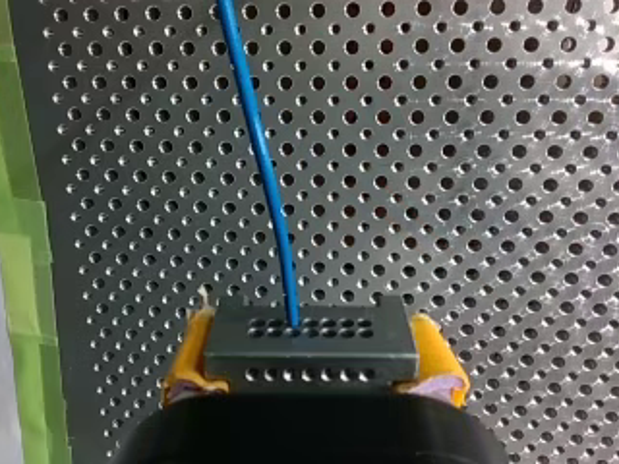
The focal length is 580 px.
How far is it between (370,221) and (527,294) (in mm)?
113

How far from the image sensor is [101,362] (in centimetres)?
44.3

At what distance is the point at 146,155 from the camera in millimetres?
385

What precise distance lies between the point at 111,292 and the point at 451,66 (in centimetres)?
27.8

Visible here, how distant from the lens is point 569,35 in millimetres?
330

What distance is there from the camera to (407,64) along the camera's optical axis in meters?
0.348

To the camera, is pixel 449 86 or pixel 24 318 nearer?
pixel 449 86

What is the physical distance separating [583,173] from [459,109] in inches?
3.27

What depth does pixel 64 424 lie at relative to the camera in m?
0.468

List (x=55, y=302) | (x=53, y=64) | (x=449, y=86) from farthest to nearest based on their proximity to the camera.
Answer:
(x=55, y=302) → (x=53, y=64) → (x=449, y=86)

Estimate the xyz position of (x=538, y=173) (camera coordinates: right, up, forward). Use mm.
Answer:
(138, 35, 355)

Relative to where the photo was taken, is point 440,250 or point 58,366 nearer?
point 440,250

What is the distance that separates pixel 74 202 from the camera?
1.323 feet

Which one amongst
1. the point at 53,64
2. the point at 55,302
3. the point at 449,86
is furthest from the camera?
the point at 55,302

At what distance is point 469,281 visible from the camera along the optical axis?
0.382 m

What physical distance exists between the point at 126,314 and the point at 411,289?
207 mm

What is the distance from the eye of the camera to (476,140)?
35.4cm

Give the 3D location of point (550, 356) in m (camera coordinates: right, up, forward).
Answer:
(0.161, -0.084, 0.392)

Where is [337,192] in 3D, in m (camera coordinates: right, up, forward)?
(0.018, 0.026, 0.376)

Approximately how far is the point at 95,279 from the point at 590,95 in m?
0.345

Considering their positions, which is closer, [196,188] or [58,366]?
[196,188]

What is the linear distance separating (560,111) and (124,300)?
0.315 meters

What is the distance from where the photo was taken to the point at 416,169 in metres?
0.364
